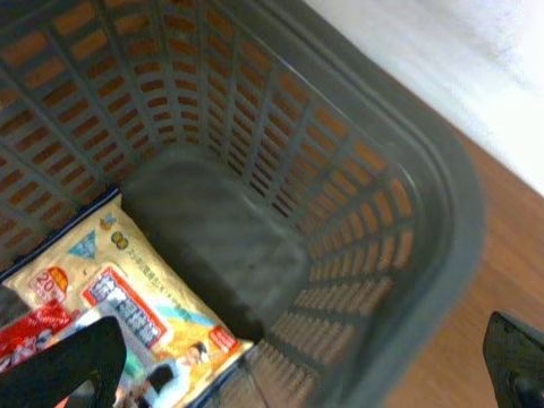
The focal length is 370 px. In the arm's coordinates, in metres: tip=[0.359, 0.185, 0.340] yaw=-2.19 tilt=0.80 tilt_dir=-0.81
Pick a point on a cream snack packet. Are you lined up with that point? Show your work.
Cream snack packet: pixel (95, 266)
Where the gripper would land if lowered vertically: (250, 329)
Gap right in the image ≈ -0.155 m
Gap up in the image ≈ 0.058 m
Image right, in the arm's axes = (cos(yaw), sin(yaw)) = (cos(-2.19), sin(-2.19)) = (-0.580, -0.814)
Image up, in the arm's axes = (-sin(yaw), cos(yaw)) = (0.814, -0.580)
Move = gap right × image right + gap up × image up = -0.155 × (-0.580, -0.814) + 0.058 × (0.814, -0.580) = (0.137, 0.093) m
Target = tip + move = (0.359, 0.185) + (0.137, 0.093) = (0.496, 0.278) m
Distance to move = √(0.137² + 0.093²) = 0.166 m
Lined up (within 0.02 m)? 0.166 ≥ 0.02, so no
